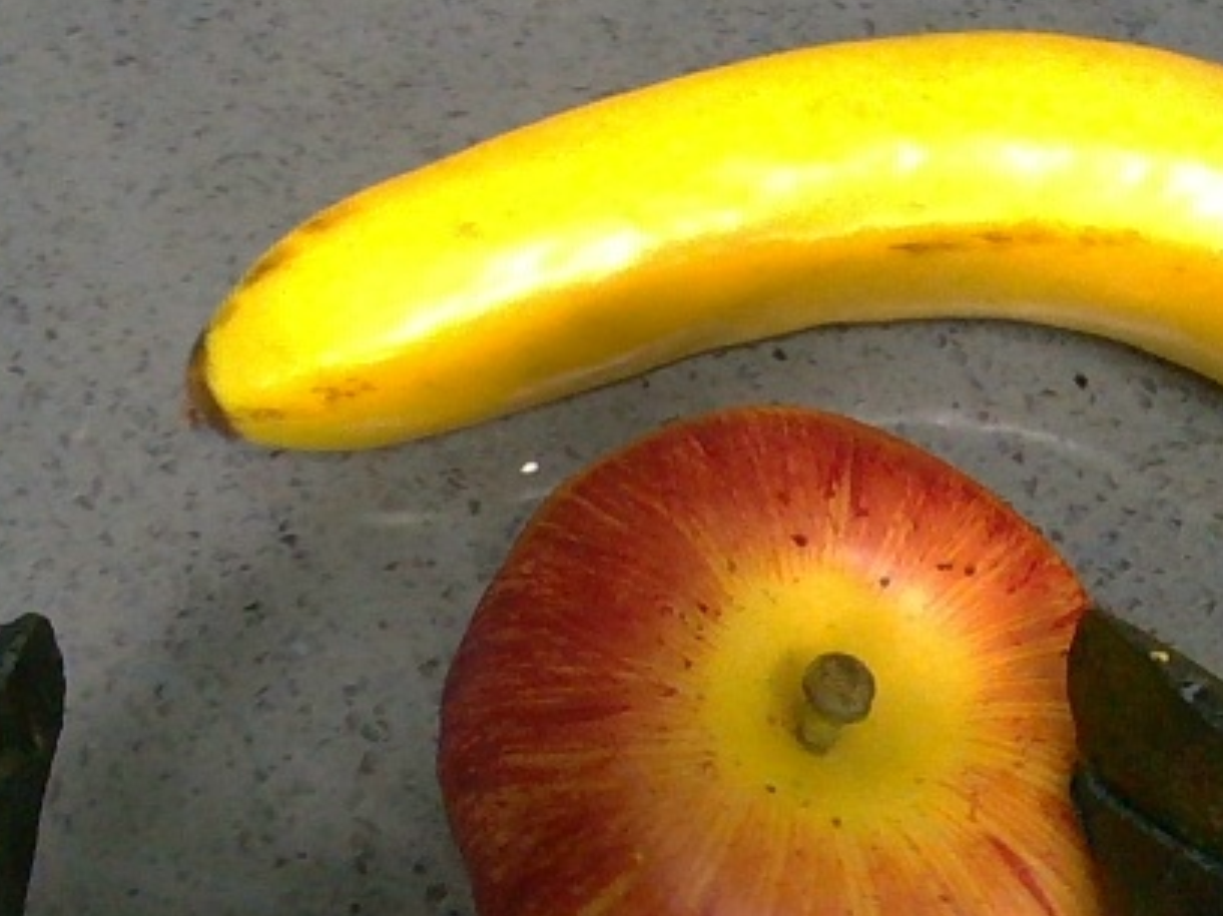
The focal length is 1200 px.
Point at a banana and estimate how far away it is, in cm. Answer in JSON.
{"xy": [1188, 208], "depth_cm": 15.8}
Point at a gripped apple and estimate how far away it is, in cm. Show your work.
Location: (758, 743)
Edge pixels: (440, 747), (1074, 747)
Span in the image = 1074 - 440 = 634 px
True span ~ 5.4 cm
Depth = focal length * true span / span in the image = 1200 * 5.4 / 634 = 10.2 cm
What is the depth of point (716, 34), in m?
0.226
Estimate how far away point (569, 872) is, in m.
0.098
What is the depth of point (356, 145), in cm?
22.3
